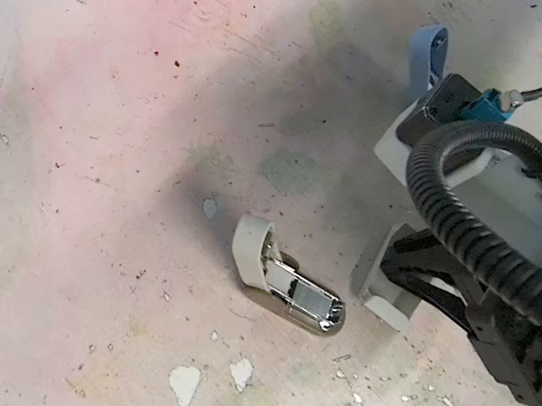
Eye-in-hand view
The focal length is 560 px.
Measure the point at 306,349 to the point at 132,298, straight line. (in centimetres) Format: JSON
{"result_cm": 11.2}

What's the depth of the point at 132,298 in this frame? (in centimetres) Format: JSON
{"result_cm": 33.1}

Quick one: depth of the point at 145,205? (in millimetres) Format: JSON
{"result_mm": 346}

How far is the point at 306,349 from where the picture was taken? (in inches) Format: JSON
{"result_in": 14.5}

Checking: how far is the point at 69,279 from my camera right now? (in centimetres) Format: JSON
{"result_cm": 31.8}

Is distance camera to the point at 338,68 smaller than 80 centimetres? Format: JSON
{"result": true}

